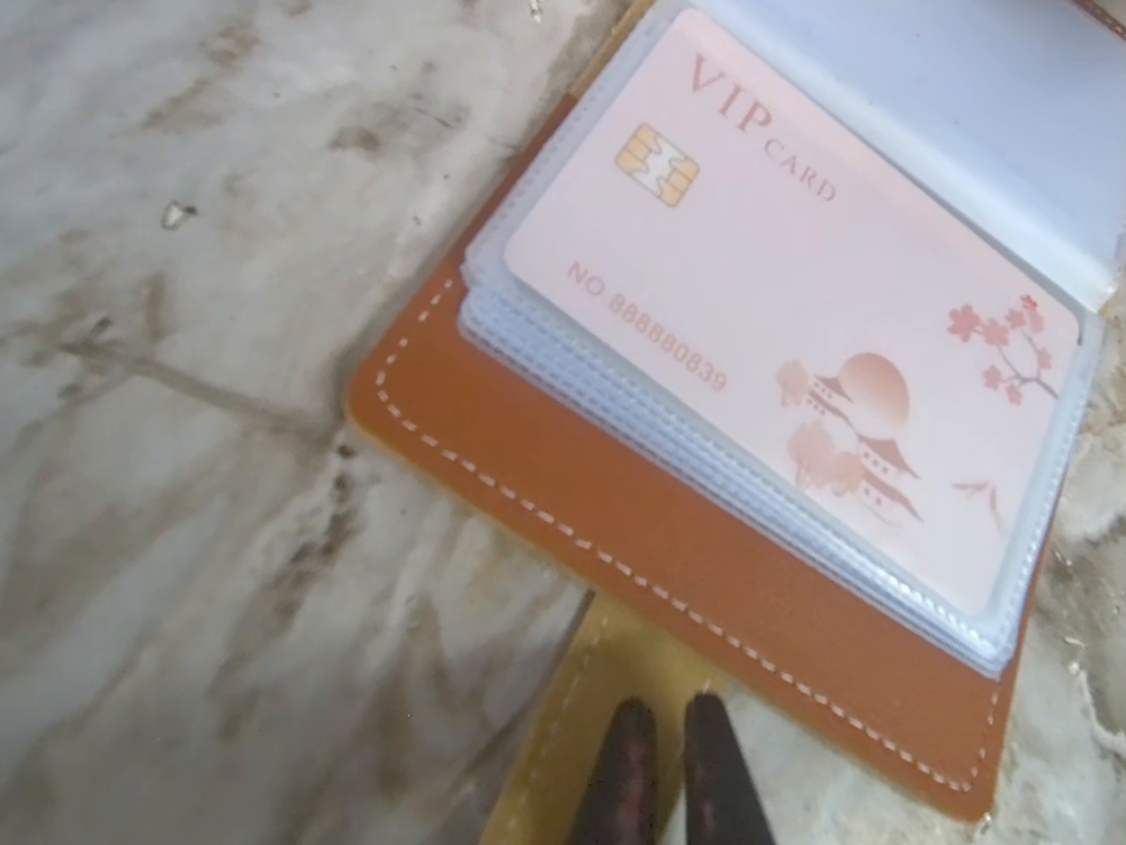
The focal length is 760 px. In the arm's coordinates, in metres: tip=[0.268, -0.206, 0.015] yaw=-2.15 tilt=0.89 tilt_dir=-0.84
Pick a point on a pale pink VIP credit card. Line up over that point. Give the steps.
Pale pink VIP credit card: at (737, 246)
Going straight down, the gripper lands at: (645, 751)
Gap right in the picture ≈ 0.011 m
Gap up in the picture ≈ 0.064 m
Picture right, in the arm's axes = (cos(yaw), sin(yaw)) = (cos(-2.15), sin(-2.15)) = (-0.547, -0.837)
Picture up, in the arm's axes = (-sin(yaw), cos(yaw)) = (0.837, -0.547)
Move = gap right · picture right + gap up · picture up = 0.011 · (-0.547, -0.837) + 0.064 · (0.837, -0.547) = (0.048, -0.044) m
Target = tip + move = (0.268, -0.206) + (0.048, -0.044) = (0.316, -0.250) m
Distance to move = √(0.048² + (-0.044)²) = 0.065 m
Lined up to begin with (within 0.02 m)? 0.065 ≥ 0.02, so no
